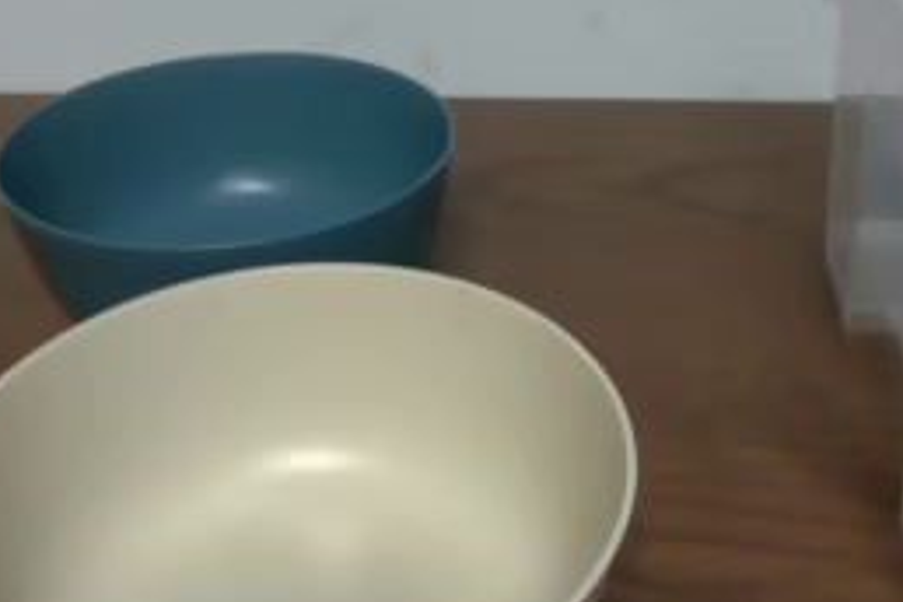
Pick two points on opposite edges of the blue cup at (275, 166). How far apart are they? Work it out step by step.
Physical size ≈ 16.1 cm
Opposite edges: (9, 207), (452, 139)
Apparent size = √((452 − 9)² + (207 − 139)²) = 448 px
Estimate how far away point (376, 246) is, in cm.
38.0
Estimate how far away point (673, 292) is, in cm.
45.5
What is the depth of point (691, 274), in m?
0.468
